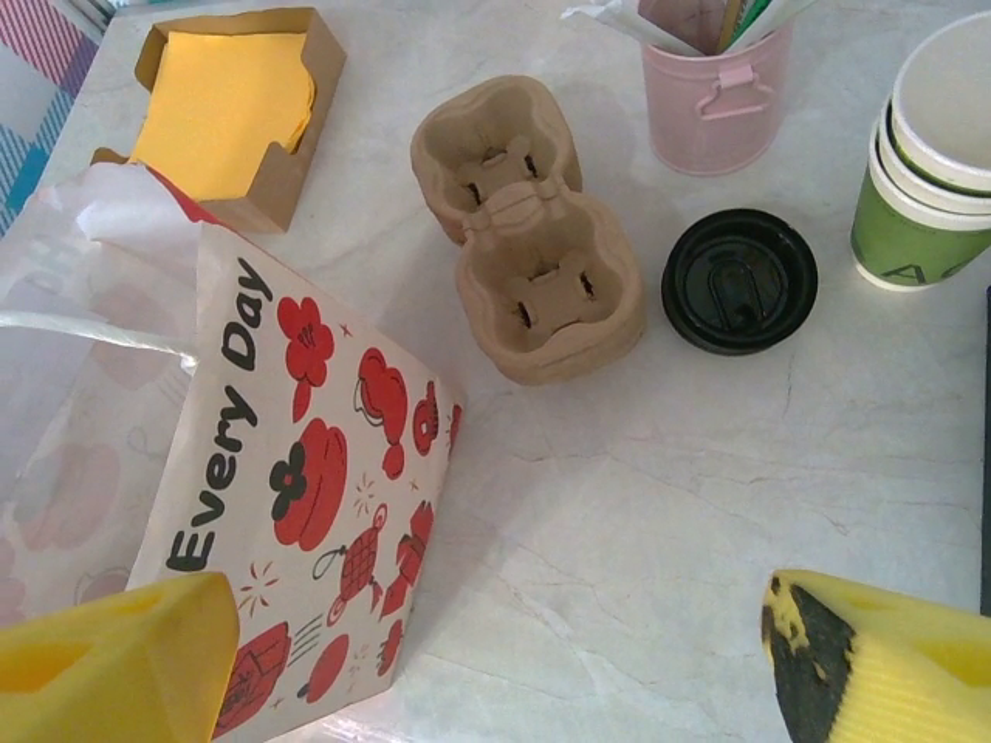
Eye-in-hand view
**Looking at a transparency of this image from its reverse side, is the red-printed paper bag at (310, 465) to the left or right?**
Right.

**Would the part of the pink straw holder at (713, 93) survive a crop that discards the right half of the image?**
No.

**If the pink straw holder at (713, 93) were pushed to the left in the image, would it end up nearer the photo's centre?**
Yes.

